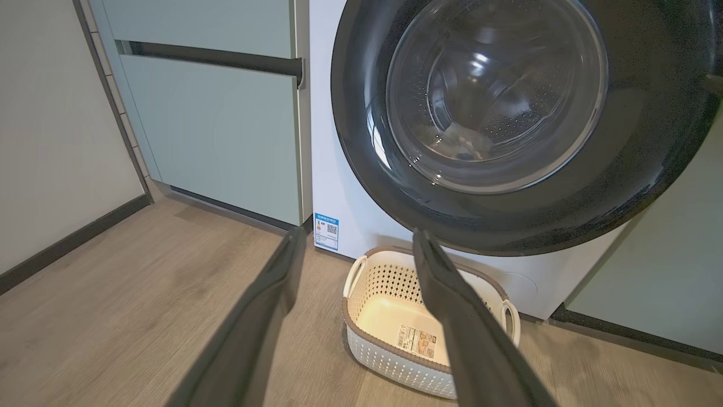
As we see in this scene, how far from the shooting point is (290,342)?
0.59 m

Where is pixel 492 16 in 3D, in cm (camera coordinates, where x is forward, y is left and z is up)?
(37.7, -18.4, 25.4)

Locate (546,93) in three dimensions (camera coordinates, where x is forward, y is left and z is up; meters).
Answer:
(0.392, -0.267, 0.150)

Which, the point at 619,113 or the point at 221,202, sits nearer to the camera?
the point at 619,113

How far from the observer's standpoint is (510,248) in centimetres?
47.6

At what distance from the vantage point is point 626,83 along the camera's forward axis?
0.32m

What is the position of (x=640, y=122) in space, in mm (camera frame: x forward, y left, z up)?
(330, -350, 94)

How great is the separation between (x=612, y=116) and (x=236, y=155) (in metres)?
0.73

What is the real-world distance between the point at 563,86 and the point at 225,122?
2.186ft

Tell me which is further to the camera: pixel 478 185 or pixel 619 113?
pixel 478 185

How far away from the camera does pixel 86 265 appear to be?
0.74 meters

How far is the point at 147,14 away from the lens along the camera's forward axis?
22.48 inches

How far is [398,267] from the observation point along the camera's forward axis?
638 mm

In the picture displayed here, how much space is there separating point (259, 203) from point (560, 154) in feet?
2.27

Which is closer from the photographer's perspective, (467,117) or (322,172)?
(467,117)

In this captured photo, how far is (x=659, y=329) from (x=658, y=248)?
224mm

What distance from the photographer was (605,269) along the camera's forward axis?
50.1 cm

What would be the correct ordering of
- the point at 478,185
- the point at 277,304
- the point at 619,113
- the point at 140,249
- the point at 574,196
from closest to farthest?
1. the point at 277,304
2. the point at 619,113
3. the point at 574,196
4. the point at 478,185
5. the point at 140,249

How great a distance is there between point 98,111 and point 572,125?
1.10 metres

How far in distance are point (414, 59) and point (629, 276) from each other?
552 mm

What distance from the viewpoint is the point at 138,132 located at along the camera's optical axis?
0.81 metres

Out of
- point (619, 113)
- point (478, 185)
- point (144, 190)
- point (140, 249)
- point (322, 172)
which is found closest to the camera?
point (619, 113)

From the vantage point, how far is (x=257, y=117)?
0.61 meters
